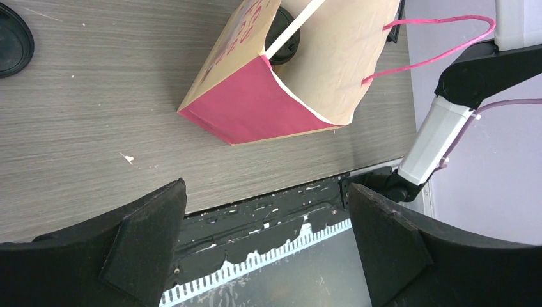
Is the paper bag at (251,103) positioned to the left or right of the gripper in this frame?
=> left
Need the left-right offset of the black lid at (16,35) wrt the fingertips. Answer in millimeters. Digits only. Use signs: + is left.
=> 300
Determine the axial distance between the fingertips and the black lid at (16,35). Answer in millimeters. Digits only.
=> 235
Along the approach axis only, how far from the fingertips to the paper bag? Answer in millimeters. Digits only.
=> 143
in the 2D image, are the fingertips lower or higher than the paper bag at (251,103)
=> lower
